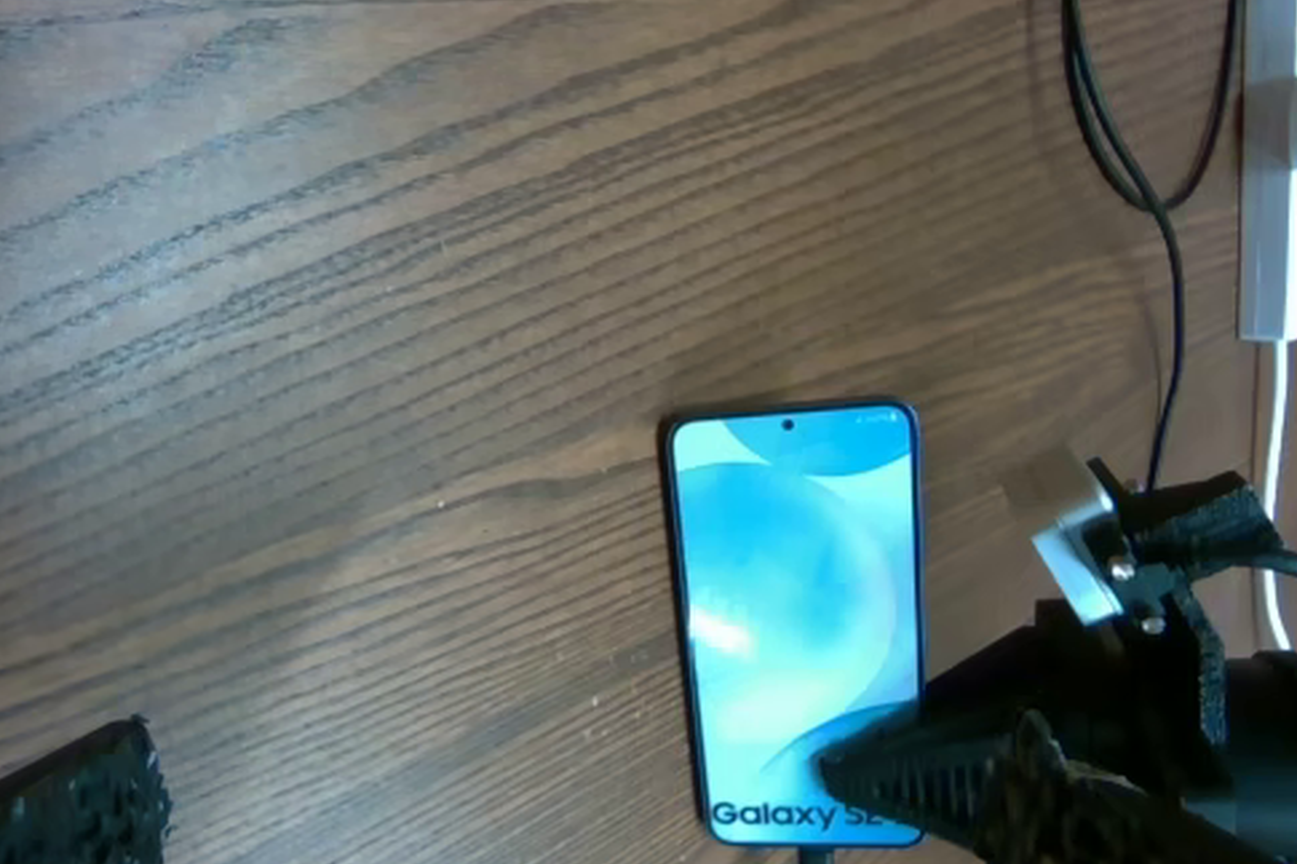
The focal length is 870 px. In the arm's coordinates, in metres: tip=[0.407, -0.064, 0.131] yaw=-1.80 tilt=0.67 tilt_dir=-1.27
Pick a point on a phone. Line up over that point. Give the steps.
Phone: at (792, 480)
Spot straight below the gripper: (258, 534)
Error right in the picture ≈ 0.155 m
Error up in the picture ≈ 0.004 m
Picture right, in the arm's axes = (cos(yaw), sin(yaw)) = (cos(-1.80), sin(-1.80)) = (-0.227, -0.974)
Picture up, in the arm's axes = (-sin(yaw), cos(yaw)) = (0.974, -0.227)
Move = error right * picture right + error up * picture up = 0.155 * (-0.227, -0.974) + 0.004 * (0.974, -0.227) = (-0.031, -0.152) m
New position = tip + move = (0.407, -0.064) + (-0.031, -0.152) = (0.376, -0.216) m
Distance to move = sqrt((-0.031)^2 + (-0.152)^2) = 0.155 m
Lined up to begin with (within 0.02 m)? 0.155 >= 0.02, so no
